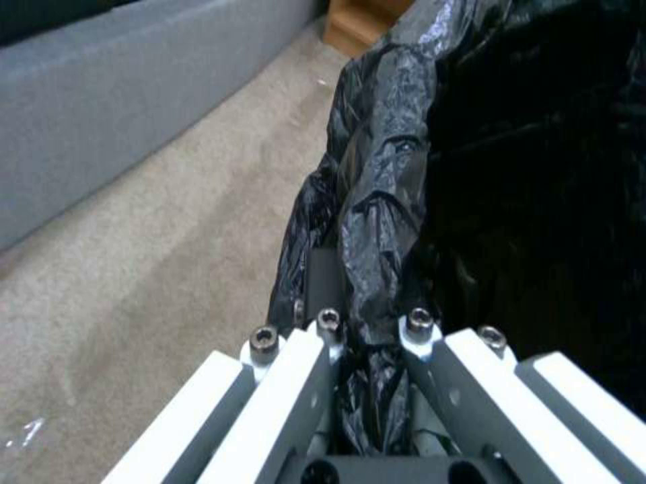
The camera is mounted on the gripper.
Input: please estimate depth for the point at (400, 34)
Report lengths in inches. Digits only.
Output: 6.2
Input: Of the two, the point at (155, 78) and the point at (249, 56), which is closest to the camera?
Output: point at (155, 78)
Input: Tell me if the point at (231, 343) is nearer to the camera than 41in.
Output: yes
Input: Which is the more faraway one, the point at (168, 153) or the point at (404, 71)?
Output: point at (168, 153)
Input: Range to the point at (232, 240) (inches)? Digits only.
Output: 21.6
